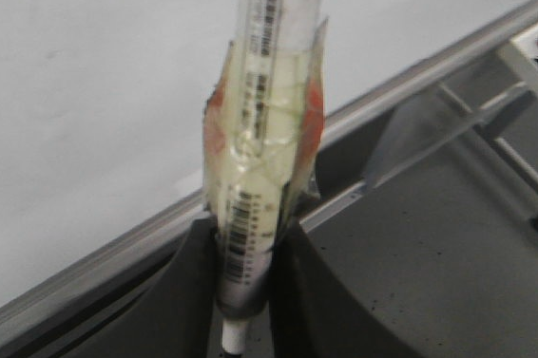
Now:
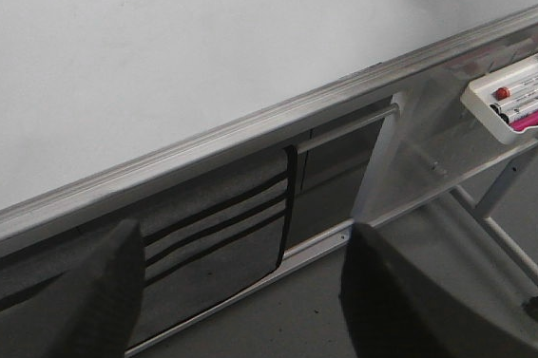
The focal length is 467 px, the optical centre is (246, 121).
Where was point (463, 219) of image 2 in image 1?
[469, 137]
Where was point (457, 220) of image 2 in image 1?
[463, 139]
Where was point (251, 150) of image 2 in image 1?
hidden
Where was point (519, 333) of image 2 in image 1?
[526, 250]
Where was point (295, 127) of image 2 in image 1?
hidden
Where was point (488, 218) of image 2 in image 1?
[498, 139]
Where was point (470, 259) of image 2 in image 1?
[476, 179]
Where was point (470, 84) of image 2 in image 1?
[511, 37]
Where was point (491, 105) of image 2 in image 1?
[533, 58]
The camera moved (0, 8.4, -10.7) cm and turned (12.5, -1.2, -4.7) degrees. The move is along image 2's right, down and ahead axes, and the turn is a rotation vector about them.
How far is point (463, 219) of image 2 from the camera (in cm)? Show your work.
Same point in image 1: (469, 137)
Lens distortion: small
Corrected for the turn = (469, 137) rotated by (-12.5, 1.2, 4.7) degrees = (483, 262)
Disparity in y = 262 - 219 = 43 px
Pixels from centre = 262 - 121 = 141 px
Depth = (focal length · move down - pixels from centre · move ahead) / disparity = (467 · 8.4 - 141 · (-10.7)) / 43 = (3922.8 - (-1508.7)) / 43 = 5431.5 / 43 = 126.3 cm
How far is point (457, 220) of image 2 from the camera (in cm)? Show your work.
Same point in image 1: (463, 139)
Lens distortion: small
Corrected for the turn = (463, 139) rotated by (-12.5, 1.2, 4.7) degrees = (477, 264)
Disparity in y = 264 - 220 = 44 px
Pixels from centre = 264 - 121 = 143 px
Depth = (focal length · move down - pixels from centre · move ahead) / disparity = (467 · 8.4 - 143 · (-10.7)) / 44 = (3922.8 - (-1530.1)) / 44 = 5452.9 / 44 = 123.9 cm
